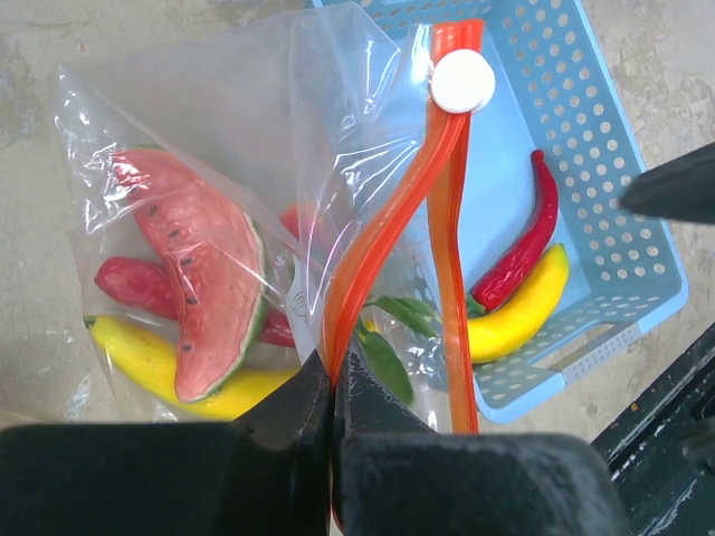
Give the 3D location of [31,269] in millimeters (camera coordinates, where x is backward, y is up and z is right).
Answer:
(-253, 1, -196)

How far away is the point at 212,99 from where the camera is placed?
11.90 inches

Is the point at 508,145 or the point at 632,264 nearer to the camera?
the point at 632,264

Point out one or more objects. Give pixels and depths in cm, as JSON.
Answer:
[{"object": "red chilli", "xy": [520, 251], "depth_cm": 34.4}, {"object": "watermelon slice", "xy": [202, 280], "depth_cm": 23.2}, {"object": "orange zipper", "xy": [385, 235], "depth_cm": 11.2}, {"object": "yellow banana", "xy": [525, 314], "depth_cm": 32.7}]

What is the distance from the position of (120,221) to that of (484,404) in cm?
24.5

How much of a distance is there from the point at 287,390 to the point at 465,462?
0.069 meters

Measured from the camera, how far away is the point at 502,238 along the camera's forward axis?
37.1 centimetres

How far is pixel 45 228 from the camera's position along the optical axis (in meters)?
0.258

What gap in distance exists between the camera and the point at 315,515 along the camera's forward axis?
61mm

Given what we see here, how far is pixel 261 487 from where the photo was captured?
44 mm

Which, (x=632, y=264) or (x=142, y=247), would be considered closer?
(x=142, y=247)

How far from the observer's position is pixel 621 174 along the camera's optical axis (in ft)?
1.109

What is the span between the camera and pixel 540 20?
0.346m

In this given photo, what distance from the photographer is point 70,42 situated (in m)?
0.275

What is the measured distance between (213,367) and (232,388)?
0.030 meters

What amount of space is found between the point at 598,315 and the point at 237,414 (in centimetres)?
27.9

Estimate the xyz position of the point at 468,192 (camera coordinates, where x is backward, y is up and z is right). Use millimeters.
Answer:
(-365, 66, 89)

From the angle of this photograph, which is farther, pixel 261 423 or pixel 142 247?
pixel 142 247
